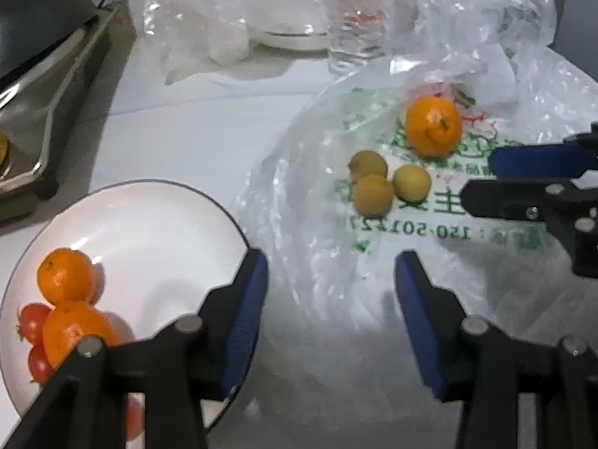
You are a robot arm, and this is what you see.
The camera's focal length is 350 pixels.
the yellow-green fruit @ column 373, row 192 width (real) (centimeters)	2.5
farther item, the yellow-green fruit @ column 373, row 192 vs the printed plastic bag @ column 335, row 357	yellow-green fruit
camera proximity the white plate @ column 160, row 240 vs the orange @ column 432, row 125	white plate
